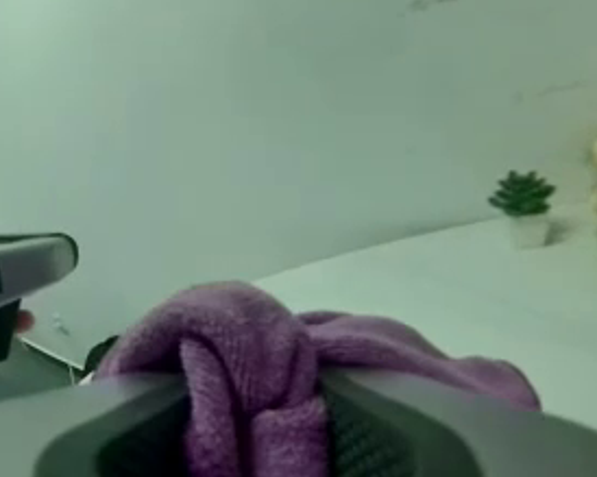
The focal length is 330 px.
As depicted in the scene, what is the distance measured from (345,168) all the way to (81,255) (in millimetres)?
969

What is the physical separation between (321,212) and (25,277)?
45.9cm

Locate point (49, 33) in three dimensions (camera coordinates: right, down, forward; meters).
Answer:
(-0.675, -0.541, 0.635)

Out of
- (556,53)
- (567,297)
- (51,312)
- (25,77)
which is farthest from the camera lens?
(51,312)

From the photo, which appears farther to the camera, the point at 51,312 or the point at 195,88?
the point at 51,312

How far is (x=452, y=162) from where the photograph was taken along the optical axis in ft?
1.44

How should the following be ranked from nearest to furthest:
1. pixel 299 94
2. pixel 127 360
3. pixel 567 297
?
pixel 127 360 → pixel 567 297 → pixel 299 94

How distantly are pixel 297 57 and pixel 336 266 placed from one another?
32.4 centimetres

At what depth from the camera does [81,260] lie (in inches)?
39.80

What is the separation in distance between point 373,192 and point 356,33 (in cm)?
23.9

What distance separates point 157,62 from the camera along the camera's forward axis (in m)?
0.55

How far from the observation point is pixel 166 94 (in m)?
0.57

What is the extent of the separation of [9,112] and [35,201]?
0.35 m

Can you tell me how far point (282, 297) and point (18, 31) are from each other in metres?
1.13

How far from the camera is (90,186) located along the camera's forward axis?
2.653 ft

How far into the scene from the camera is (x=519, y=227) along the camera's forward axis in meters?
0.35

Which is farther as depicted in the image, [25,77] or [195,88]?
[25,77]

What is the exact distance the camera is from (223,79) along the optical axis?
51.6 centimetres

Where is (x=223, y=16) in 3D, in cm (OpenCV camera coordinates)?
(-12.2, -37.0, 46.2)

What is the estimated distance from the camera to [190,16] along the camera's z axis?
482 millimetres

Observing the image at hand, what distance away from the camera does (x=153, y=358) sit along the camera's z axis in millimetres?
89

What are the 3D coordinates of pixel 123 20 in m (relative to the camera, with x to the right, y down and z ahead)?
(-0.365, -0.450, 0.535)

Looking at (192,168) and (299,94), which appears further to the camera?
(192,168)
